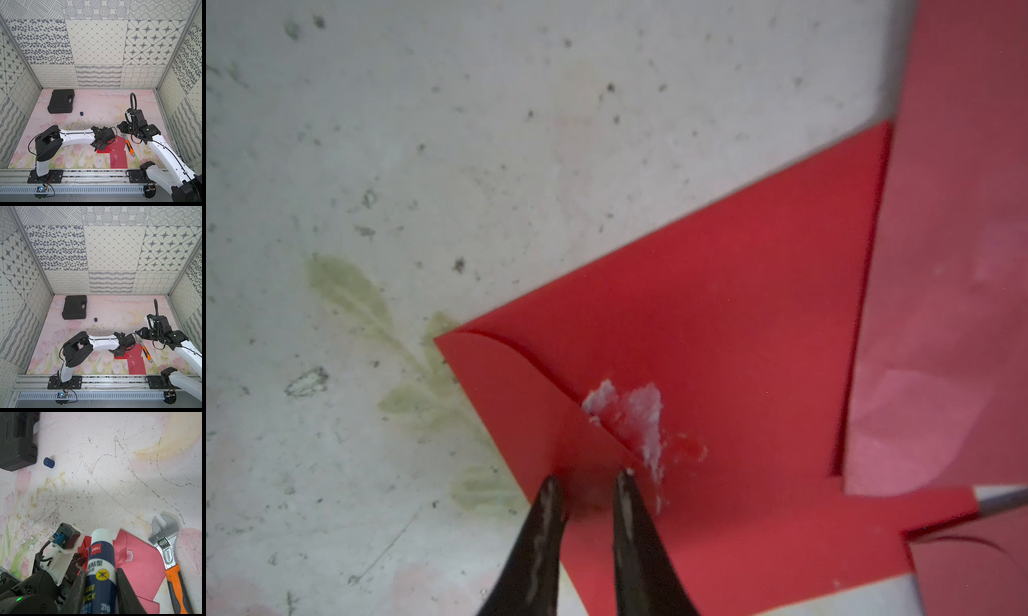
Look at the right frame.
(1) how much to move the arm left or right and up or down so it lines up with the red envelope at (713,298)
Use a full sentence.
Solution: To aim the arm at the red envelope at (713,298), jog it 0.028 metres right and 0.054 metres up.
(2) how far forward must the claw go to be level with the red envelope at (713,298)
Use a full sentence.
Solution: The approach depth from the fingertips to the red envelope at (713,298) is about 0.006 metres.
